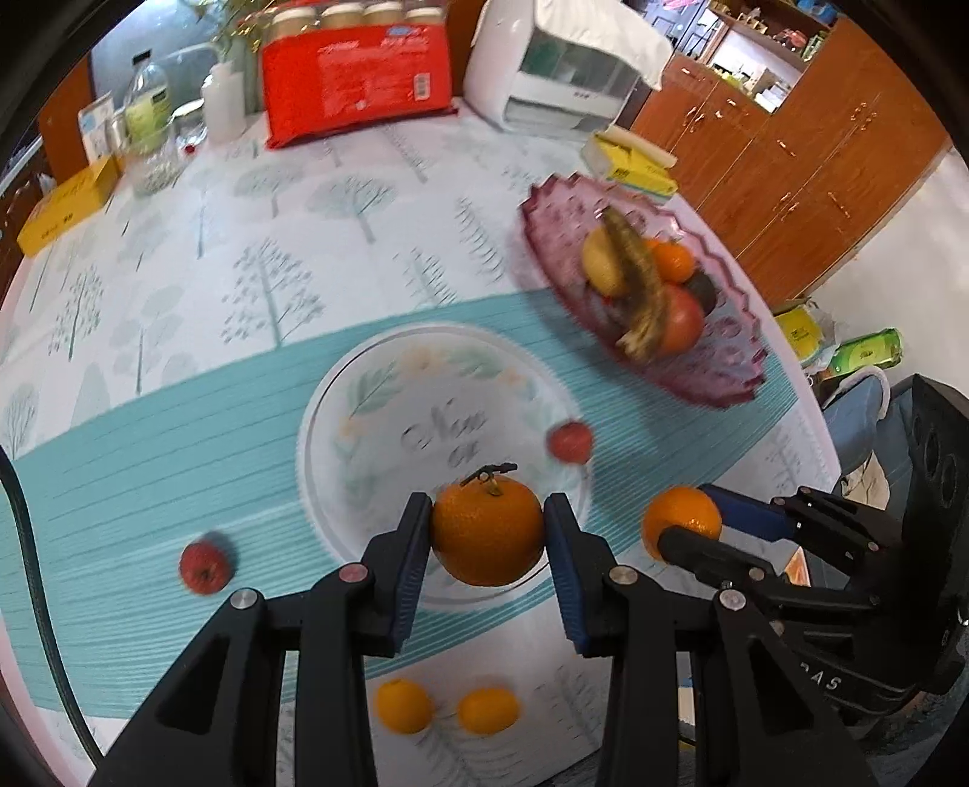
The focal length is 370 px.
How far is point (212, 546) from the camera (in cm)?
16.0
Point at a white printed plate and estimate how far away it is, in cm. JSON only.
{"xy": [363, 417], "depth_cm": 23.6}
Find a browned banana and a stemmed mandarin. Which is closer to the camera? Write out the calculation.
Browned banana: pixel (641, 284), depth ≈ 26.5 cm
Stemmed mandarin: pixel (487, 530), depth ≈ 10.5 cm
Comparison: 10.5 < 26.5
Answer: stemmed mandarin
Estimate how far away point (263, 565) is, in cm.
18.0
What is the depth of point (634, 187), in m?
0.460
